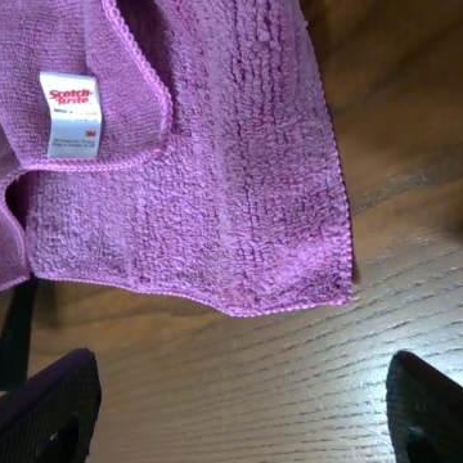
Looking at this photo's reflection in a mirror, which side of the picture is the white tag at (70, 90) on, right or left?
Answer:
right
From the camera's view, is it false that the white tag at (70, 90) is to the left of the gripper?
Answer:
no
